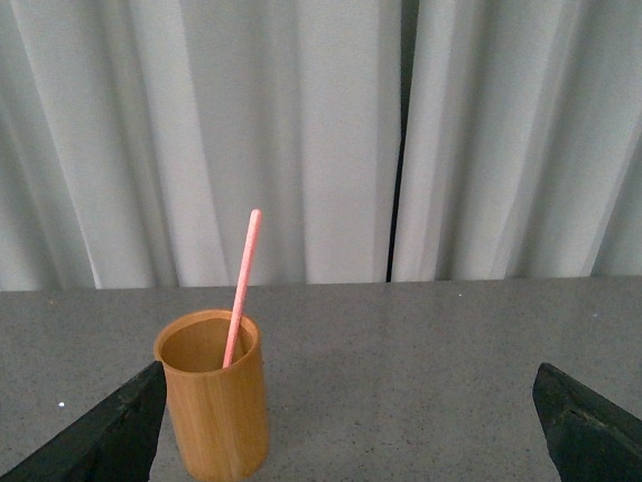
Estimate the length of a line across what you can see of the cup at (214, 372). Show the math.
Real span ~ 14.6 cm
Opposite edges: (199, 312), (241, 479)
Apparent span = sqrt((241 - 199)**2 + (479 - 312)**2) = 172 px
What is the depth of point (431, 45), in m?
0.492
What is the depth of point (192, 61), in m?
0.487
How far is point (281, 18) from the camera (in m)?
0.510
